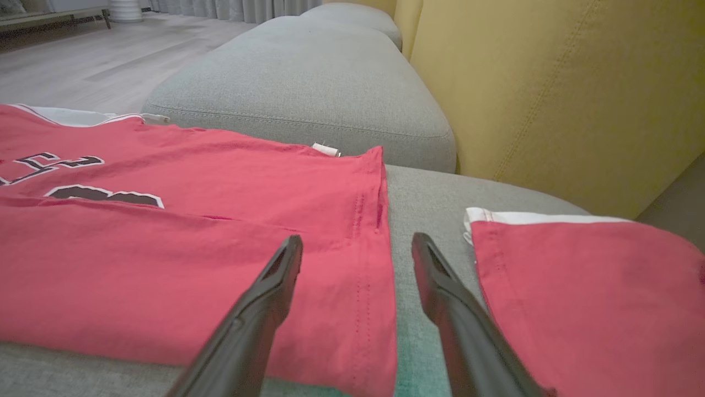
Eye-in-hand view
Say the depth of point column 443, row 165. Roughly is fine.
Answer: 19 inches
What is the distance between point column 586, row 343 and point column 135, row 364, measured point to point? Roughly is fine.
Answer: 8 inches
What is the Euclidean distance between point column 503, row 252 and point column 420, row 89? Roughly is fine.
Answer: 20 inches
Which is further into the scene, point column 420, row 89 or point column 503, row 252?
Answer: Point column 420, row 89
Give the depth of point column 634, row 262 relative to the camera. Roughly is fine.
Answer: 6 inches
How far does the camera sit from point column 586, row 343? Roughly is fine.
Answer: 5 inches
Does the camera see point column 137, row 130 at a greater distance than point column 135, row 364?
Answer: Yes
